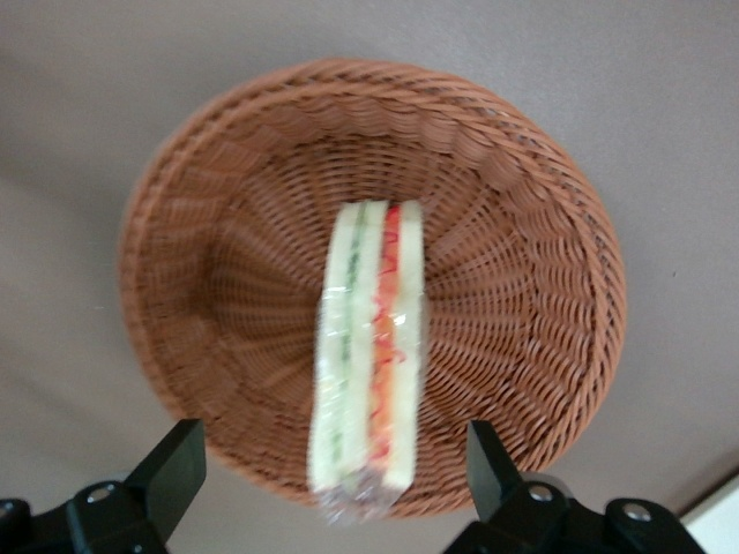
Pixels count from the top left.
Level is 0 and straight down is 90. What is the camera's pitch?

67°

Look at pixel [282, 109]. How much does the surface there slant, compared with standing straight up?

28°

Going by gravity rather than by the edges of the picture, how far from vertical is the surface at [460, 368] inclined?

86°

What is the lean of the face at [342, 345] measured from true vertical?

56°

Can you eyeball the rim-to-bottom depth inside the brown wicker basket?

44 millimeters

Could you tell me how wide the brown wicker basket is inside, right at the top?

271 millimeters

